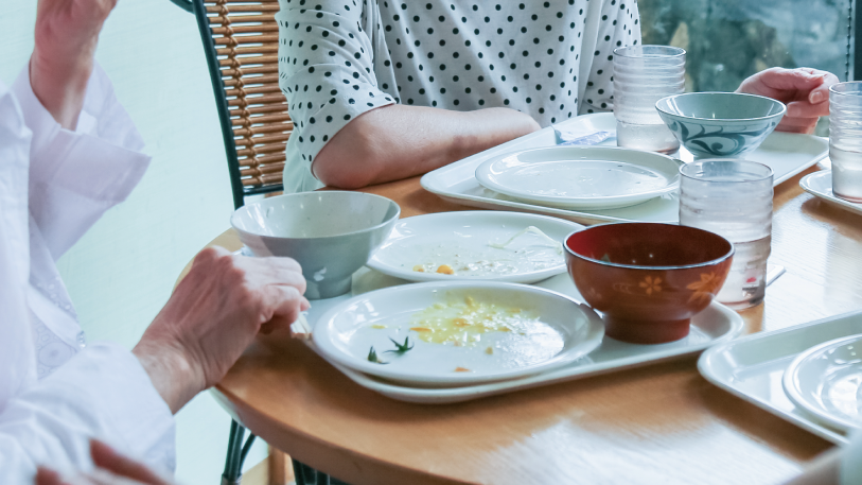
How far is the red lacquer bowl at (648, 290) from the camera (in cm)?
92.0
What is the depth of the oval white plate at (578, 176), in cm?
145.2
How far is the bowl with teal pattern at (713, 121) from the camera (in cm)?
140.0
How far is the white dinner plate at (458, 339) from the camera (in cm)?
95.8
